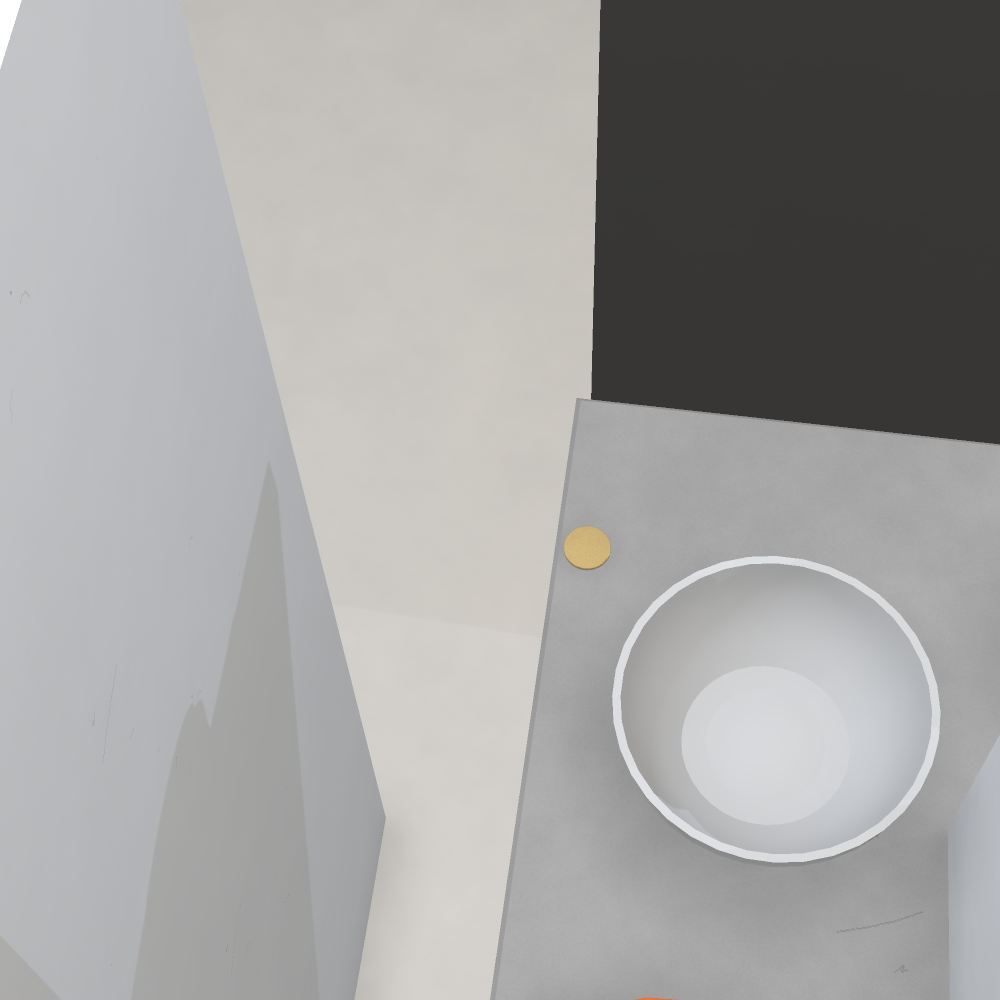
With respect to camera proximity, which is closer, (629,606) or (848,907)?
(848,907)

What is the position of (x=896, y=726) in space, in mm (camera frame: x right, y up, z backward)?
(147, -84, -758)

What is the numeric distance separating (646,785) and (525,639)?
78.3cm

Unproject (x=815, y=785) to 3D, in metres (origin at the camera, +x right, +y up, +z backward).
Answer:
(0.118, -0.107, -0.766)

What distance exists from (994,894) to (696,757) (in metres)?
0.143

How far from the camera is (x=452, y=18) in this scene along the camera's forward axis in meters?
1.767

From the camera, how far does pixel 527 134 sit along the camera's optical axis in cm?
170.9

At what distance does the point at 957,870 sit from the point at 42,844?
32.4 cm

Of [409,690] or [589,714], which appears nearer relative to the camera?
[589,714]

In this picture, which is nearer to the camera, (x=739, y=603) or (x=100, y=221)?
(x=100, y=221)

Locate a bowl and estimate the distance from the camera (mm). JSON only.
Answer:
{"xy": [775, 711], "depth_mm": 780}

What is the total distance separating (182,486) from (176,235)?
99 millimetres

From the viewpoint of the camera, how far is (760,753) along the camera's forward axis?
2.535ft

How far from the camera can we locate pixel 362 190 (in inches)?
66.48

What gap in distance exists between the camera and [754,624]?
0.782 m

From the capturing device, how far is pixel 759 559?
2.497 ft

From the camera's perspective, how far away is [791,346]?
1093 mm

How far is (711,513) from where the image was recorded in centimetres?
82.3
